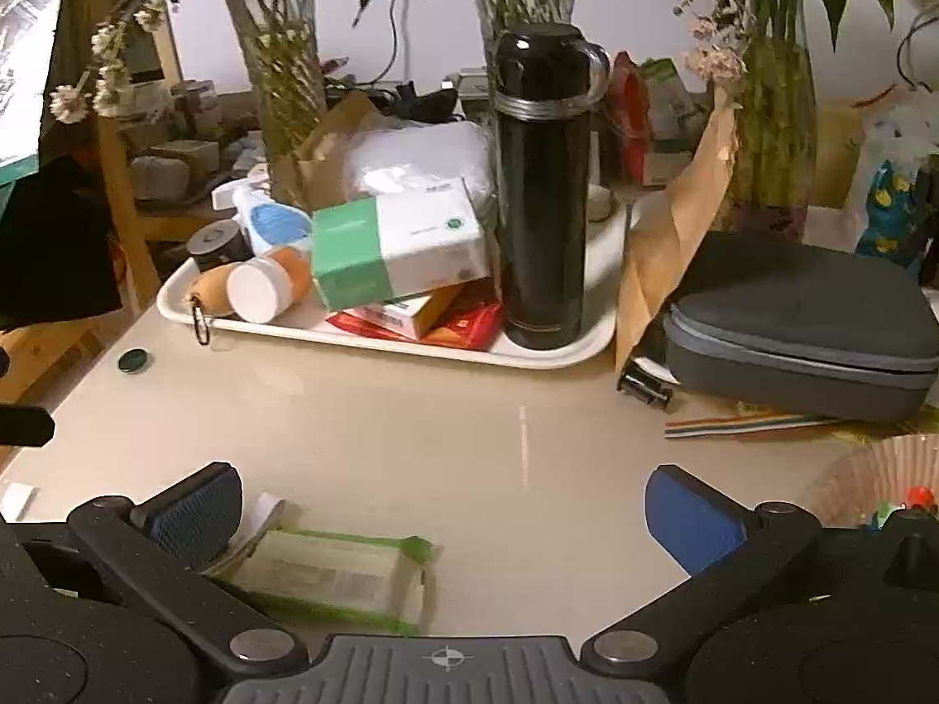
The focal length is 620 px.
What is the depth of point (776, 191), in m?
0.495
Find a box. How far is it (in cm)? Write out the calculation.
Position in the image: (388, 247)
Opposite edges: (312, 262), (481, 228)
Apparent size = sqrt((481 - 312)^2 + (262 - 228)^2) = 172 px
Real size ≈ 13.1 cm
Distance from the camera = focal length * real size / apparent size = 620 * 13.1 / 172 = 47.2 cm
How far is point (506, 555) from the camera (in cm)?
34.6
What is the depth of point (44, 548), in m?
0.073
